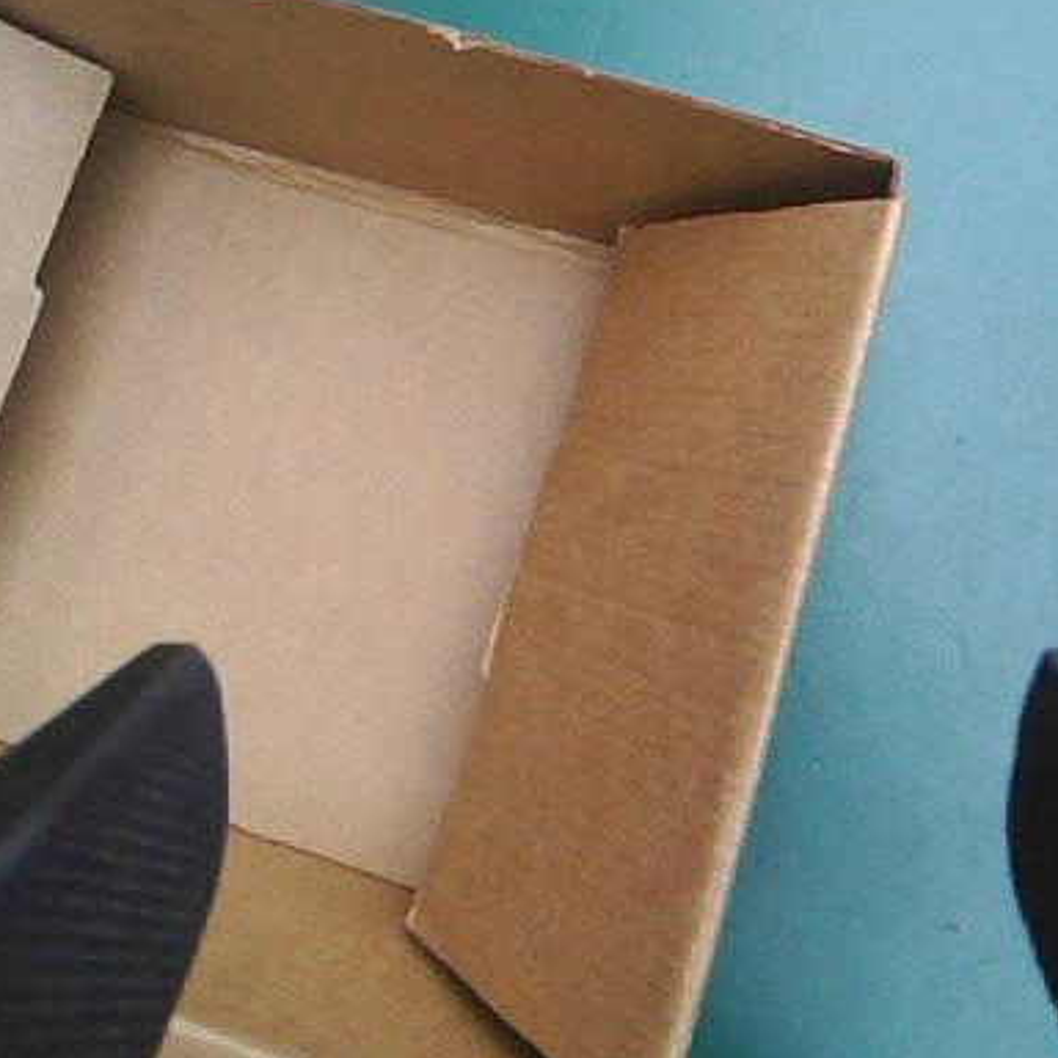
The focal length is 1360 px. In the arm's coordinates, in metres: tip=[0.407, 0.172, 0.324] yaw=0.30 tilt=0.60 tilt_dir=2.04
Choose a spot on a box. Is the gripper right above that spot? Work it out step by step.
Box: pixel (417, 387)
Where the gripper would land: (686, 724)
Offset right in the image ≈ -0.079 m
Offset up in the image ≈ 0.088 m
Image right, in the arm's axes = (cos(yaw), sin(yaw)) = (cos(0.30), sin(0.30)) = (0.955, 0.296)
Image up, in the arm's axes = (-sin(yaw), cos(yaw)) = (-0.296, 0.955)
Move = offset right * image right + offset up * image up = -0.079 * (0.955, 0.296) + 0.088 * (-0.296, 0.955) = (-0.101, 0.061) m
Goal = tip + move = (0.407, 0.172) + (-0.101, 0.061) = (0.306, 0.233) m
Length of the move = sqrt((-0.101)^2 + 0.061^2) = 0.118 m
Lined up (within 0.02 m)? 0.118 >= 0.02, so no
